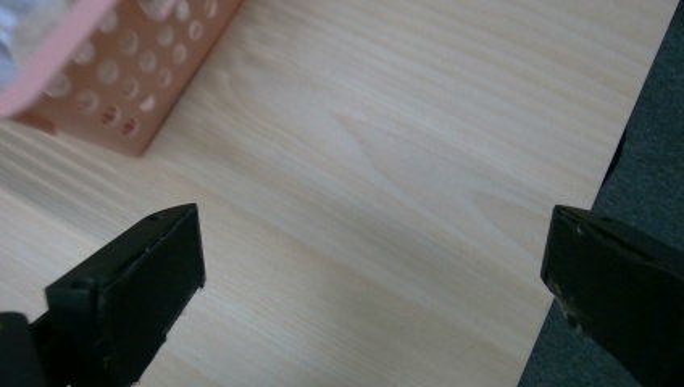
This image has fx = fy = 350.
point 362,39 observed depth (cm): 20.3
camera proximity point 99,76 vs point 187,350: point 99,76
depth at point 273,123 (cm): 19.5
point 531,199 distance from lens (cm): 18.5
